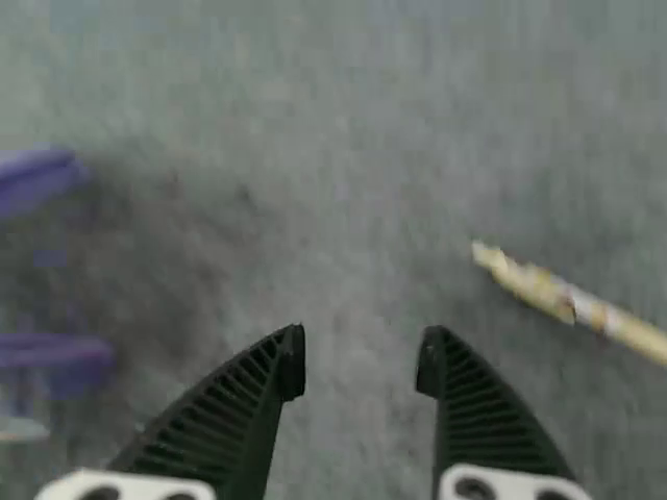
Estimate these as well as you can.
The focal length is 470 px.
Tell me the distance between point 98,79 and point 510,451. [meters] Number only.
0.298
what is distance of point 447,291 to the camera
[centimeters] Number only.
24.6
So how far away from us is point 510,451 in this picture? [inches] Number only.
3.2
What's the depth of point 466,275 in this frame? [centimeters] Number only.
24.9
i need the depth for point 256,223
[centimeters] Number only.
25.4
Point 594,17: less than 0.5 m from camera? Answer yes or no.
Yes
